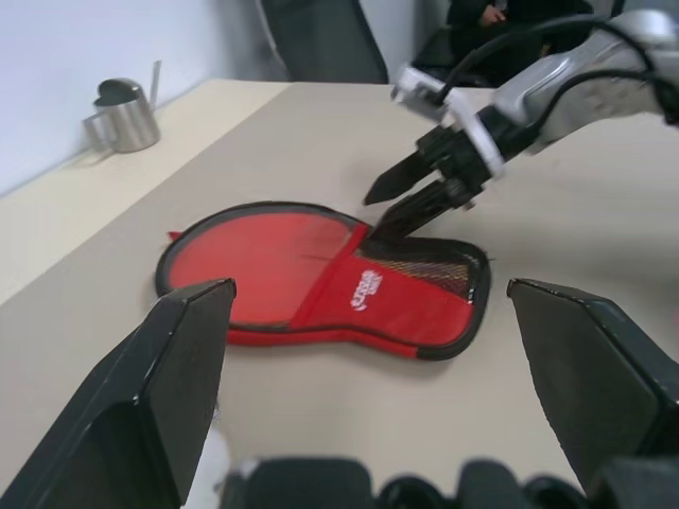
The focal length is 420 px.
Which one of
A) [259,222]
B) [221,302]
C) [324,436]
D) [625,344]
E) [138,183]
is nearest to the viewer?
[625,344]

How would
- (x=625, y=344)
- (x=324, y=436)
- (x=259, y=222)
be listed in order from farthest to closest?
(x=259, y=222) → (x=324, y=436) → (x=625, y=344)

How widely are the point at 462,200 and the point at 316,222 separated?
0.451ft

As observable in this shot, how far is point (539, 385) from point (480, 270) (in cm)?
23.2

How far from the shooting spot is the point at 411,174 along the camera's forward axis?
383mm

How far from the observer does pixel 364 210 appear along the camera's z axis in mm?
424

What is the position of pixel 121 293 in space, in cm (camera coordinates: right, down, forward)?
(-18.7, 2.8, 36.5)

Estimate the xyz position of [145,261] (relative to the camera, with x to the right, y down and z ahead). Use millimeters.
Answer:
(-180, 1, 396)

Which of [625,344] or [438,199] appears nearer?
[625,344]

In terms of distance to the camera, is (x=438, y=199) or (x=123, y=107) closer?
(x=438, y=199)

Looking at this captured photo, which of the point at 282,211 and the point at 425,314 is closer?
the point at 425,314

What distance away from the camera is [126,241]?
42.6cm

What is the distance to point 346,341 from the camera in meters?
0.300

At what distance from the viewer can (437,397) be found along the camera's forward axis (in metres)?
0.261

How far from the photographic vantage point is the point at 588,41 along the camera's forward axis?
0.286 metres

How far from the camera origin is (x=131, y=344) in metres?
0.067

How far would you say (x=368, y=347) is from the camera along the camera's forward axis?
11.58 inches

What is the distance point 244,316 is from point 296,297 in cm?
4.1

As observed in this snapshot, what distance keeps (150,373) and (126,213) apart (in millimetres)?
468

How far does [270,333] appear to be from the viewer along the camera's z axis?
11.69 inches

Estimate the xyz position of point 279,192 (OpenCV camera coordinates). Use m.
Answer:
(-0.064, -0.076, 0.468)

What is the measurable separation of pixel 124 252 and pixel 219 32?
636 millimetres

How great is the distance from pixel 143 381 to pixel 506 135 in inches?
12.26
